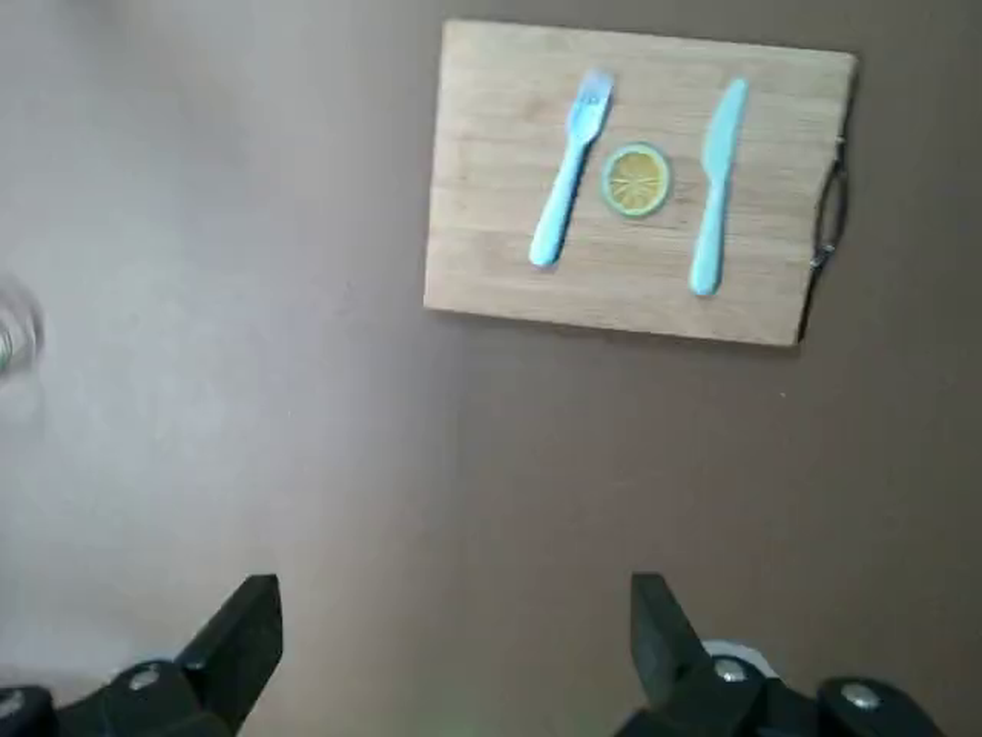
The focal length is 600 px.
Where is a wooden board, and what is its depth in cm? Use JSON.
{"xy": [510, 77], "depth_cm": 49.8}
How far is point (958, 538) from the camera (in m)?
0.563
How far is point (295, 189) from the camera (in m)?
0.541
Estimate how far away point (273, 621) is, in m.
0.136
